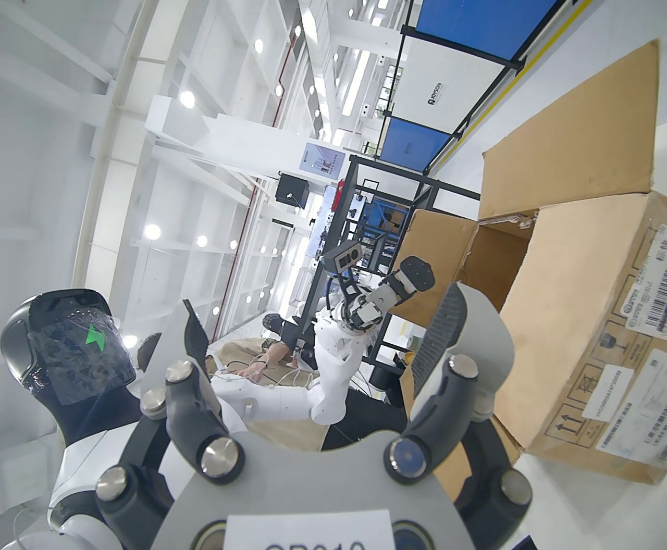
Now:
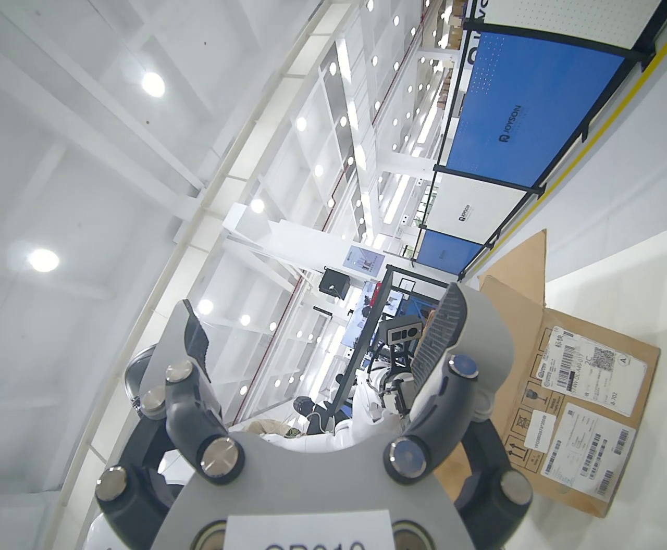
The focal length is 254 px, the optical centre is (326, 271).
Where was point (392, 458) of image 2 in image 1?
on the gripper
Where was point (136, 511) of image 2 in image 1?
on the gripper
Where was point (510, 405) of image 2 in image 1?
[575, 360]
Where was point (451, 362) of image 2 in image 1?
on the gripper
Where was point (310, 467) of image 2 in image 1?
on the gripper
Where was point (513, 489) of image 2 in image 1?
on the gripper
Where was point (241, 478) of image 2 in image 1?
on the gripper
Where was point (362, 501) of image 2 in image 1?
on the gripper
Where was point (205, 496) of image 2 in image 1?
on the gripper
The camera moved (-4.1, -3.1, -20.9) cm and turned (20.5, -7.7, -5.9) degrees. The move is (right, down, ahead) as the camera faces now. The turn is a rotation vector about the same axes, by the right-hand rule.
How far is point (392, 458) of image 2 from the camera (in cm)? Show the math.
Match in image 1: it moves with the camera, so can't triangulate
Depth ≈ 5.6 cm
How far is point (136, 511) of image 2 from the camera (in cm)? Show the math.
Match in image 1: it moves with the camera, so can't triangulate
Depth ≈ 5.5 cm
